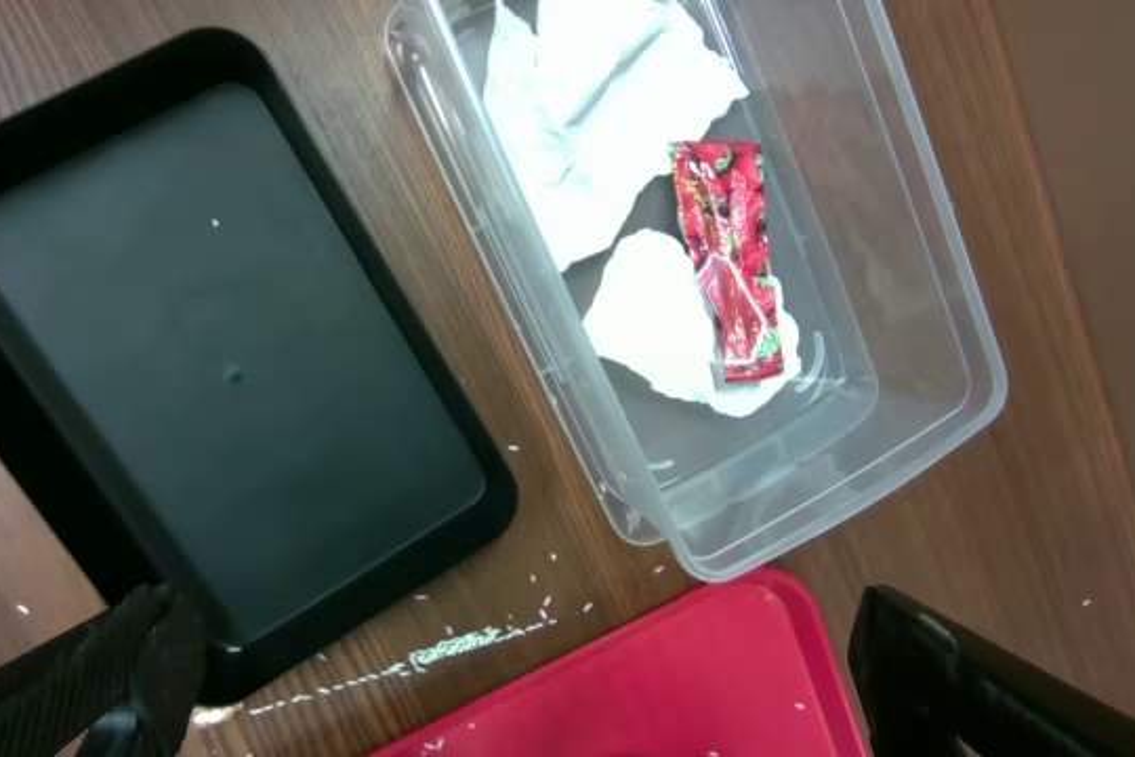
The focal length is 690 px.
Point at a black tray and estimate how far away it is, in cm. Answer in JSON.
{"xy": [120, 263], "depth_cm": 32.9}
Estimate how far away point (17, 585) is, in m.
0.33
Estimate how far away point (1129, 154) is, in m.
0.46
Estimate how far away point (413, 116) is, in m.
0.35
